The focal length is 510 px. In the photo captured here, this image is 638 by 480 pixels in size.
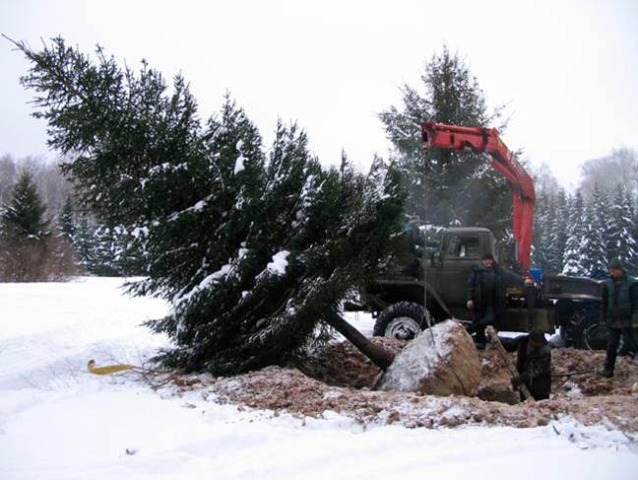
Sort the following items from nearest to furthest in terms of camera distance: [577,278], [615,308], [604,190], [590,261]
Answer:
1. [615,308]
2. [577,278]
3. [590,261]
4. [604,190]

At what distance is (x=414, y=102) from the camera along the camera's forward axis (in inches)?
638

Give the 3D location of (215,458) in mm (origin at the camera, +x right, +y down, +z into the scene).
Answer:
(-656, 1381, 3207)

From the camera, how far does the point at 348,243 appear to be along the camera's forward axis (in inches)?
229

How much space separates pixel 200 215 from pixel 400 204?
2331mm

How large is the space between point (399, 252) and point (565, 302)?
3.89m

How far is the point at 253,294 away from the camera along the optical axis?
5.64 m

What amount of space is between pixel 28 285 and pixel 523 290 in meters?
15.6

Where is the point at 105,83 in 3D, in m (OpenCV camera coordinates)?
(-2.41, -1.77, 5.75)

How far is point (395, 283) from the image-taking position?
845cm

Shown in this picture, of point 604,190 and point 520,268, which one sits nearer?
point 520,268

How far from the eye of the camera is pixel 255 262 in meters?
5.67

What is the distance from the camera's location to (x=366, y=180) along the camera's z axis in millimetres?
6258

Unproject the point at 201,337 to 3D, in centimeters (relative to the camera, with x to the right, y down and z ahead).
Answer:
(-137, 114, 591)

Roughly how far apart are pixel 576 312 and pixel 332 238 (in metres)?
5.00

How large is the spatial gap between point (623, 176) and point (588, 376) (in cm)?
4084

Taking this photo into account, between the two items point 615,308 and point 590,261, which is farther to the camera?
point 590,261

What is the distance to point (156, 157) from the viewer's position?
5.89 meters

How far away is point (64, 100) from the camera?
5.78 meters

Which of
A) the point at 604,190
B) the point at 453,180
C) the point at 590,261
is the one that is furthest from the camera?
the point at 604,190

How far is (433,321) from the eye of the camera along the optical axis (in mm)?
8562

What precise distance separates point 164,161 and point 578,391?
5.63 metres

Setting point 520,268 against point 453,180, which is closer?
point 520,268
